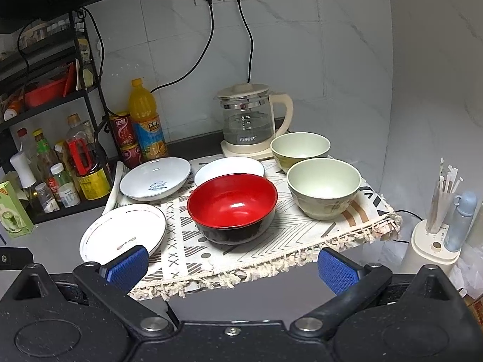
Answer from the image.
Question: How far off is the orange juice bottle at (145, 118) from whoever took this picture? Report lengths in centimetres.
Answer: Around 68.9 cm.

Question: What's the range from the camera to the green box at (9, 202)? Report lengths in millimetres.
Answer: It's roughly 524 mm from the lens.

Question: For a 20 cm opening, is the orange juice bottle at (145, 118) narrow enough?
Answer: Yes

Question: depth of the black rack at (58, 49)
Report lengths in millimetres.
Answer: About 567 mm from the camera.

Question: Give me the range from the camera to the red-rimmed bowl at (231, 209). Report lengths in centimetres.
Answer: The camera is 52.6 cm from the red-rimmed bowl at (231, 209).

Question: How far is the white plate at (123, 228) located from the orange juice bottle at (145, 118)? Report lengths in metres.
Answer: Around 0.320 m.

